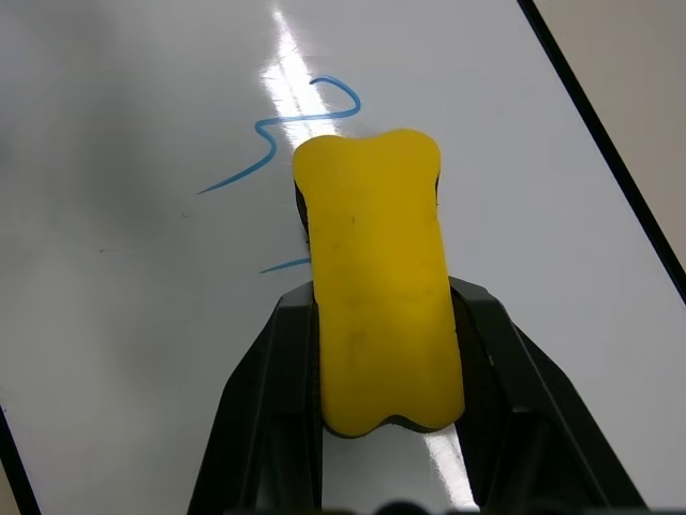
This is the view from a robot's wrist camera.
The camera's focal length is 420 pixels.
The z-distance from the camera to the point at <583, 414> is sixty-two millimetres.
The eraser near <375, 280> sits eighty-two millimetres from the camera.
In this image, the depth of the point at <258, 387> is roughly sixty-four millimetres.
